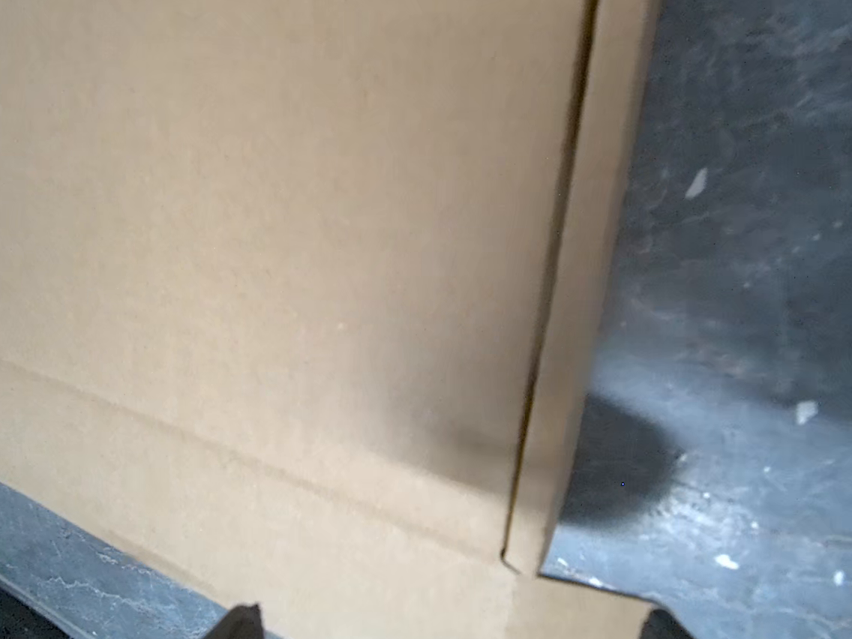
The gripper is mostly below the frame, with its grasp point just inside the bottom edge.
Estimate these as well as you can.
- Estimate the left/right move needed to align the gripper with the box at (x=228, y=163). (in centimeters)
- left by 5.6 cm
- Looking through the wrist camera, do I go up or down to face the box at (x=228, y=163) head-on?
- up
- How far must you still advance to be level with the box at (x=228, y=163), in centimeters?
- approx. 6.4 cm
